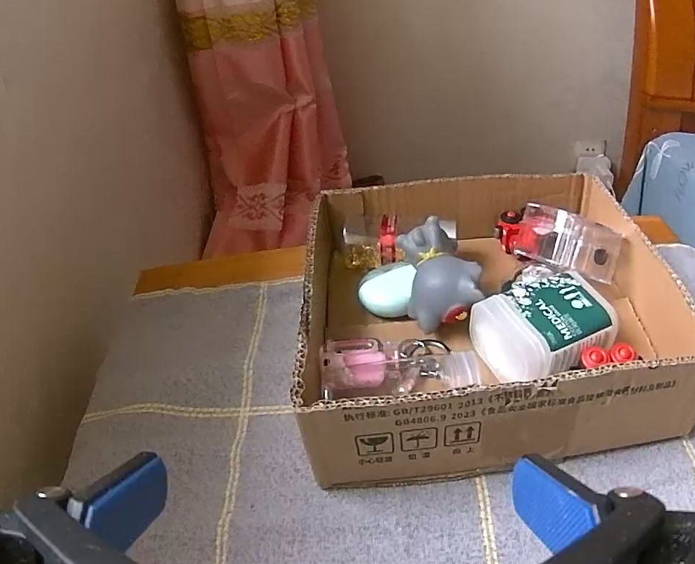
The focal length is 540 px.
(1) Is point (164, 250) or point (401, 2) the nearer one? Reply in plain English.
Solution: I'd say point (164, 250).
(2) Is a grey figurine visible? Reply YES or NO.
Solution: YES
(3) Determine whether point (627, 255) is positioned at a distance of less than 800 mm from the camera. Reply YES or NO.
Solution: YES
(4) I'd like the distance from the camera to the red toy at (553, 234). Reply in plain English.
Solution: The camera is 410 mm from the red toy at (553, 234).
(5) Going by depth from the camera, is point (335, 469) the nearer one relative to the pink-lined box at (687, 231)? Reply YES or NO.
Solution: This image doesn't seem to have a pink-lined box in it.
